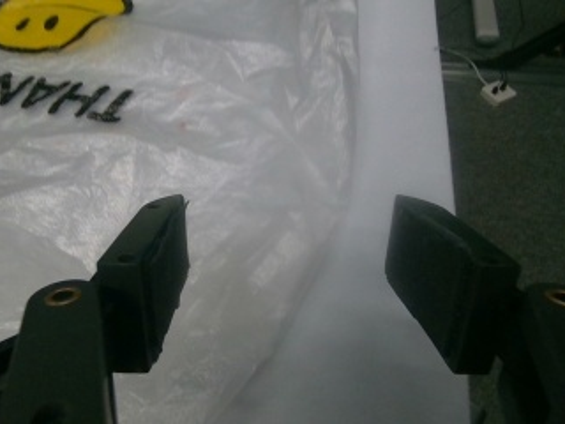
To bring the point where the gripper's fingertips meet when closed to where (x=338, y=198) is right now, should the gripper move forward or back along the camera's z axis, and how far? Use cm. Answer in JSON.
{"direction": "forward", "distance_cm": 3.7}

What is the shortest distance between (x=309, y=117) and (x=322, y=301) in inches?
3.32

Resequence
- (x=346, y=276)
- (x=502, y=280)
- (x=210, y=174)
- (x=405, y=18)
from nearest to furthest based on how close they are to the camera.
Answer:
(x=502, y=280) → (x=346, y=276) → (x=210, y=174) → (x=405, y=18)

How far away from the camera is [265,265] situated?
0.14 meters

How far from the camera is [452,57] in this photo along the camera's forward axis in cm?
126.5

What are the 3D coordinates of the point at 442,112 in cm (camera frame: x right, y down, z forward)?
(7.2, -4.5, 17.8)

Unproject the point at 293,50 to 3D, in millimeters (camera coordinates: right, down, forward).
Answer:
(6, -82, 195)

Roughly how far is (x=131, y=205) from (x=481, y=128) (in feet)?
3.70

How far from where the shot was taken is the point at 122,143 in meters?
0.18

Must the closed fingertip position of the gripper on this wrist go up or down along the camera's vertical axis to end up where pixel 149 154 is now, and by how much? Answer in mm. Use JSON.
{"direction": "up", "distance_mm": 33}

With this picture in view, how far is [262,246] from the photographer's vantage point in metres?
0.14

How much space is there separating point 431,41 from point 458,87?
3.638ft

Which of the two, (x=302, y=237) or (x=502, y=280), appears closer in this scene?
(x=502, y=280)

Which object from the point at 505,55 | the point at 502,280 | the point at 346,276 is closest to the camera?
the point at 502,280

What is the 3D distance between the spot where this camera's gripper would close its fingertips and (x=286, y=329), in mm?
33

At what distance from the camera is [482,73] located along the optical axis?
1.20 meters

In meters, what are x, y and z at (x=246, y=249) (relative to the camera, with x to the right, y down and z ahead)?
(-0.013, 0.014, 0.139)

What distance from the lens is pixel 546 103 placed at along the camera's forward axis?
1117 millimetres

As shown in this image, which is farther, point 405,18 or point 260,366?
point 405,18

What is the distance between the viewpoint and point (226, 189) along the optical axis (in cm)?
15.6

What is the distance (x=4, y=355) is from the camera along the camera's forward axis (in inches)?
2.31

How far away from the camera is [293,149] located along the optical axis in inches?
6.48

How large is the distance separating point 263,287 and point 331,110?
0.09m

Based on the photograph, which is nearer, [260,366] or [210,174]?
[260,366]

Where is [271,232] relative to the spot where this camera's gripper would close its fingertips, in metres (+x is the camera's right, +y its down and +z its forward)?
(-0.006, 0.001, 0.030)

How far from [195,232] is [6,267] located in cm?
7.6

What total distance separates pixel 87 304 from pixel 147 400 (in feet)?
0.20
